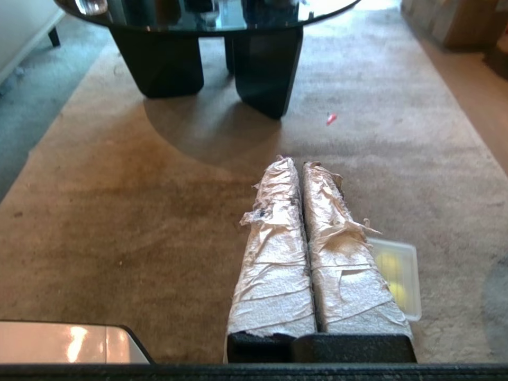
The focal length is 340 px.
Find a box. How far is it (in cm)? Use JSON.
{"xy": [407, 275], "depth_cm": 77.3}
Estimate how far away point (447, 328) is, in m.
0.761
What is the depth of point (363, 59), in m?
1.570
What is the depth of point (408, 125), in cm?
124.7
